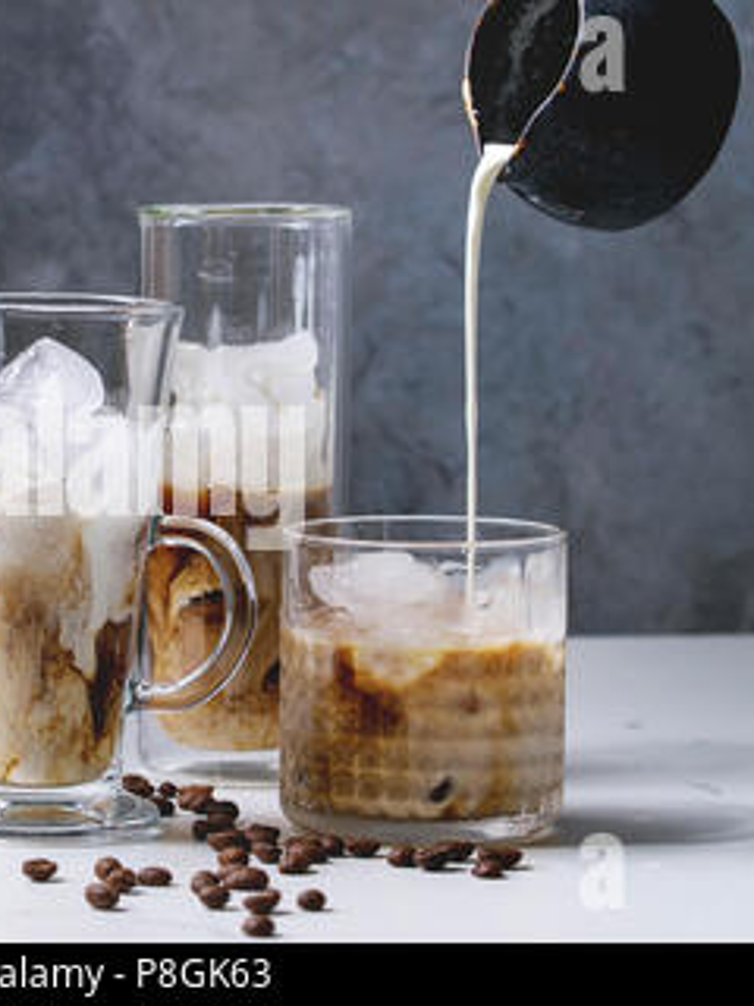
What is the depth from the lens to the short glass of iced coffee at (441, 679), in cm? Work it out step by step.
Opposite edges: (419, 515), (419, 844)
True span parallel to the image plane ≈ 9.0 cm
Span in pixels = 844 − 515 = 329 px
Focal length ≈ 3570 px
Depth = focal length × true span / span in pixels = 3570 × 9.0 / 329 = 97.7 cm
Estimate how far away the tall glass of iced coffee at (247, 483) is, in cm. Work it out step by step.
Opposite edges: (244, 203), (244, 782)
True span parallel to the image plane ≈ 17.3 cm
Span in pixels = 782 − 203 = 579 px
Depth = focal length × true span / span in pixels = 3570 × 17.3 / 579 = 106.7 cm
